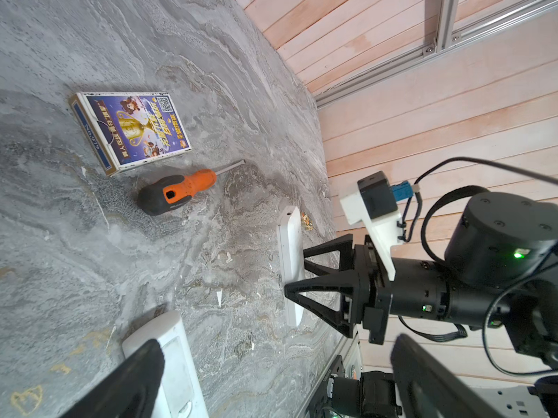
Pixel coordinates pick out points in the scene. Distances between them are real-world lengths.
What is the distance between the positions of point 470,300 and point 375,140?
0.66 meters

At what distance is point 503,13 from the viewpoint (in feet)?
2.00

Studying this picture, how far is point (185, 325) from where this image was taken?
240mm

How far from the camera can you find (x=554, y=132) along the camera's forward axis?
1.944 feet

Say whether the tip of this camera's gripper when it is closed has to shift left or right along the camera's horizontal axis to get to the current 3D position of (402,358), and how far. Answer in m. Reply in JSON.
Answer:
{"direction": "right", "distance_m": 0.048}

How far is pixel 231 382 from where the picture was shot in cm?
27.9

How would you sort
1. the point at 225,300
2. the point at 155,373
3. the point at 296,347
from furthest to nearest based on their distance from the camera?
the point at 296,347
the point at 225,300
the point at 155,373

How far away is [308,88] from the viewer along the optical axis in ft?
2.63

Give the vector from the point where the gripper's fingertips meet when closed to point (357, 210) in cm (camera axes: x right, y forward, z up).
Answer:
(7.4, 12.4, 5.2)

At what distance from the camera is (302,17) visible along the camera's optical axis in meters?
0.56

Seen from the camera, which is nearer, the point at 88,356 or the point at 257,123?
the point at 88,356

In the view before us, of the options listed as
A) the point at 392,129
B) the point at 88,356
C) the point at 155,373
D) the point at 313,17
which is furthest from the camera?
the point at 392,129

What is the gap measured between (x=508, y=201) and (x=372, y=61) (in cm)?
69.1

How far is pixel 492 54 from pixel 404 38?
0.23 metres

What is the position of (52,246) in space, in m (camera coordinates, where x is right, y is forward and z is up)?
(-0.160, 0.163, -0.025)

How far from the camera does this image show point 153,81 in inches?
10.26

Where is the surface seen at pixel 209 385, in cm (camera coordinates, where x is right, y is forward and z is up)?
(-7.7, 25.2, -18.1)

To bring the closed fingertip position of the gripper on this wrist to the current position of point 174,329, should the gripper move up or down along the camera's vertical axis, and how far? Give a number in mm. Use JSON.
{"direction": "down", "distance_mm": 47}

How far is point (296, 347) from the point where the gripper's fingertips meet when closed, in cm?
38.4

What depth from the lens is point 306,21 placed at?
0.56m

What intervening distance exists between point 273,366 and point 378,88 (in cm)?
80.6

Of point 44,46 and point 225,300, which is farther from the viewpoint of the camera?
point 225,300

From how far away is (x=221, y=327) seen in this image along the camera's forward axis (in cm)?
28.1

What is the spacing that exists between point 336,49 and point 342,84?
152 millimetres

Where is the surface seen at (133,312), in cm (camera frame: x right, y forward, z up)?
(-12.6, 20.0, -8.4)

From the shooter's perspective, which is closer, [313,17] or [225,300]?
[225,300]

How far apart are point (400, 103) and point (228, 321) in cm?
78.0
